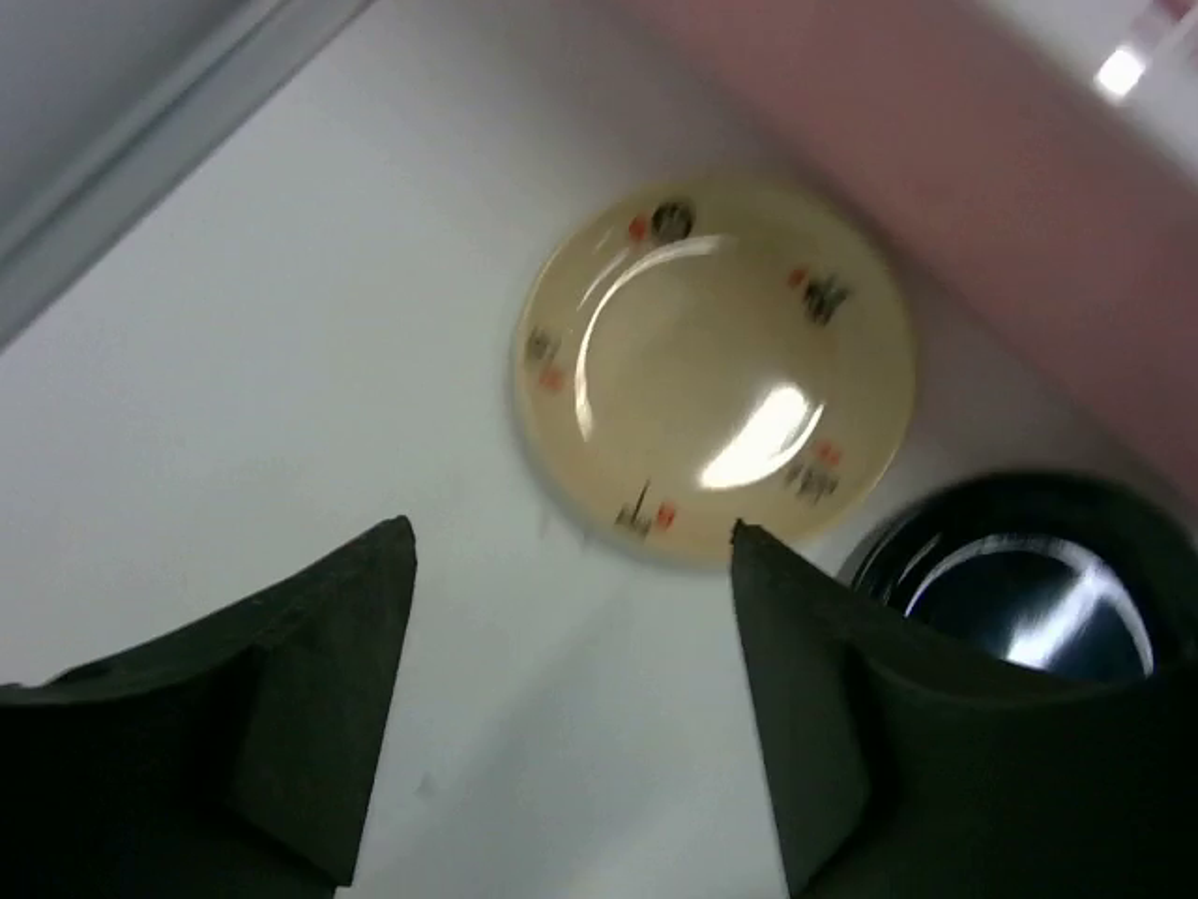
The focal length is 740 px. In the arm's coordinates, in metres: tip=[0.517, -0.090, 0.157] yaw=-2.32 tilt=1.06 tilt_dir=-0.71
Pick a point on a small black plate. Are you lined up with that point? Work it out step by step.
Small black plate: at (1021, 572)
Going straight down, the gripper lands at: (615, 565)
Gap right in the picture ≈ 0.151 m
Gap up in the picture ≈ -0.005 m
Picture right, in the arm's axes = (cos(yaw), sin(yaw)) = (cos(-2.32), sin(-2.32)) = (-0.681, -0.732)
Picture up, in the arm's axes = (-sin(yaw), cos(yaw)) = (0.732, -0.681)
Move = gap right × picture right + gap up × picture up = 0.151 × (-0.681, -0.732) + (-0.005) × (0.732, -0.681) = (-0.106, -0.107) m
New position = tip + move = (0.517, -0.090) + (-0.106, -0.107) = (0.411, -0.197) m
Distance to move = √((-0.106)² + (-0.107)²) = 0.151 m
Lined up (within 0.02 m)? 0.151 ≥ 0.02, so no
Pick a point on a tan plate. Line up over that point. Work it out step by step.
Tan plate: at (721, 368)
Going straight down, the gripper lands at: (615, 565)
Gap right in the picture ≈ 0.043 m
Gap up in the picture ≈ 0.076 m
Picture right, in the arm's axes = (cos(yaw), sin(yaw)) = (cos(-2.32), sin(-2.32)) = (-0.681, -0.732)
Picture up, in the arm's axes = (-sin(yaw), cos(yaw)) = (0.732, -0.681)
Move = gap right × picture right + gap up × picture up = 0.043 × (-0.681, -0.732) + 0.076 × (0.732, -0.681) = (0.026, -0.083) m
New position = tip + move = (0.517, -0.090) + (0.026, -0.083) = (0.543, -0.173) m
Distance to move = √(0.026² + (-0.083)²) = 0.087 m
Lined up before moving (within 0.02 m)? 0.087 ≥ 0.02, so no
